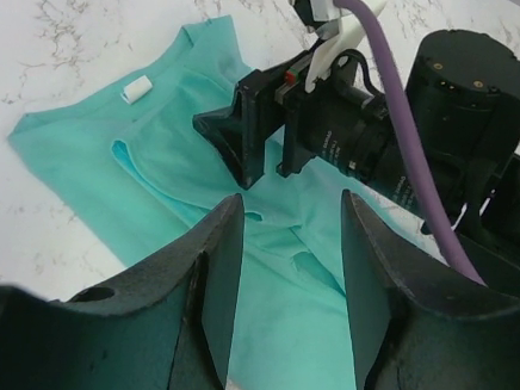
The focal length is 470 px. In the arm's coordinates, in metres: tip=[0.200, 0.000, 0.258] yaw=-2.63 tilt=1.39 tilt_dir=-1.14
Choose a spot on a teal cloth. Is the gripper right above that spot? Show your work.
Teal cloth: at (86, 143)
Spot straight below the gripper: (163, 315)
Gap right in the picture ~ -0.080 m
Gap up in the picture ~ 0.130 m
Picture right, in the arm's axes = (cos(yaw), sin(yaw)) = (cos(-2.63), sin(-2.63)) = (-0.872, -0.490)
Picture up, in the arm's axes = (-sin(yaw), cos(yaw)) = (0.490, -0.872)
Move = gap right * picture right + gap up * picture up = -0.080 * (-0.872, -0.490) + 0.130 * (0.490, -0.872) = (0.133, -0.074) m
Target = tip + move = (0.200, 0.000) + (0.133, -0.074) = (0.333, -0.074) m
Length of the move = sqrt(0.133**2 + (-0.074)**2) = 0.152 m
Lined up (within 0.02 m)? 0.152 >= 0.02, so no
